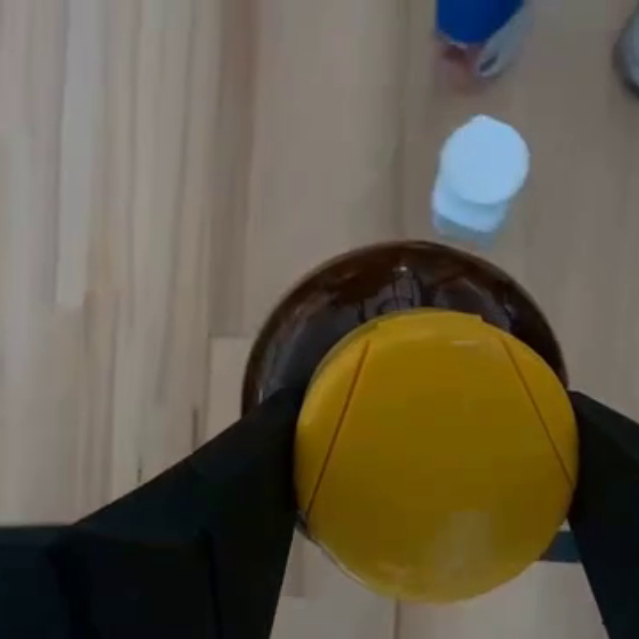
Query: Trimming the picture strip by strip from its top, does the cap located at (481, 171) survive longer than the blue-capped bottle located at (481, 50)?
Result: yes
Query: Which half, top or bottom, does the blue-capped bottle located at (481, 50) occupy after the frame is given a three-quarter turn clockwise?
Result: top
Query: Viewed in portrait after an anticlockwise quarter-turn, does the blue-capped bottle located at (481, 50) lie toward the top or bottom?
Result: top
